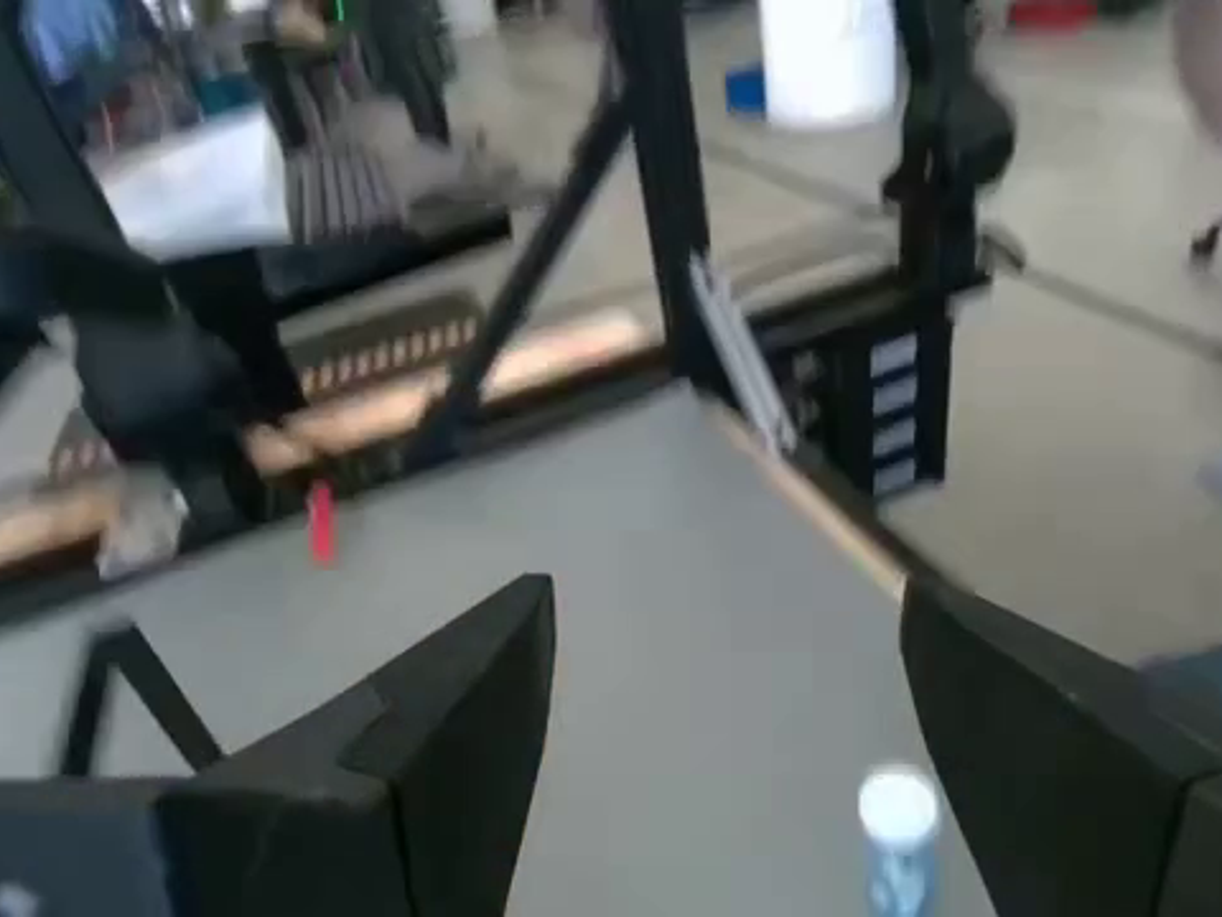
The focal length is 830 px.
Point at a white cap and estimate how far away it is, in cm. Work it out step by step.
Pixel: (894, 793)
Endpoints: (898, 765), (898, 844)
Apparent size = 844 - 765 = 79 px
Real size ≈ 2.7 cm
Distance from the camera = focal length × real size / apparent size = 830 × 2.7 / 79 = 28.4 cm
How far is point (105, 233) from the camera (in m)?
0.47
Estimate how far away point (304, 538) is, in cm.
57.1
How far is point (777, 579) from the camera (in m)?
0.47
